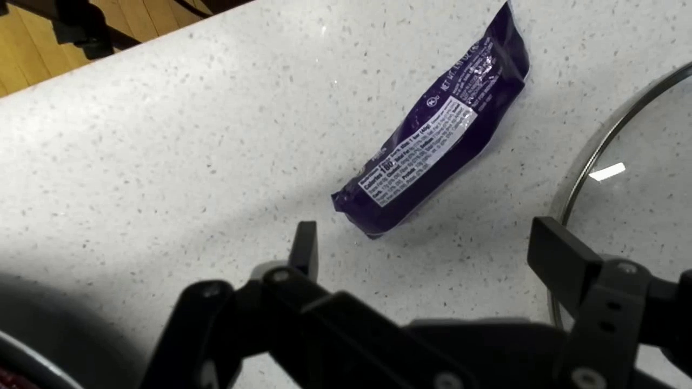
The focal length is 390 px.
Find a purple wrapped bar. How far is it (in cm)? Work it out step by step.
Location: (434, 132)
Edge pixels: (357, 227), (524, 42)
Span in pixels = sqrt((524 - 357)^2 + (227 - 42)^2) = 249 px
True span: about 14.0 cm
Distance from the camera = focal length * true span / span in pixels = 390 * 14.0 / 249 = 21.9 cm
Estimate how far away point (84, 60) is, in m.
1.00
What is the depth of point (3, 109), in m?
0.22
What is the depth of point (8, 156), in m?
0.22
